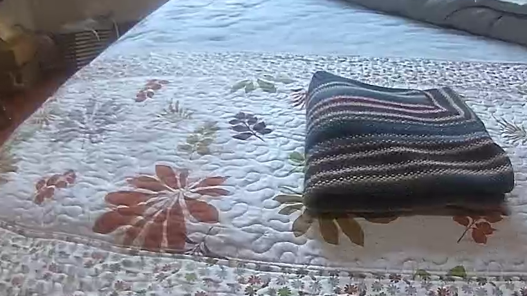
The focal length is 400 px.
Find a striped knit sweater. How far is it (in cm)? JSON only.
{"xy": [381, 149], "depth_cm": 46.2}
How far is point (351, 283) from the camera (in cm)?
39.4
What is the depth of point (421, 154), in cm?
46.1
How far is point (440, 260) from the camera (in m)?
0.41
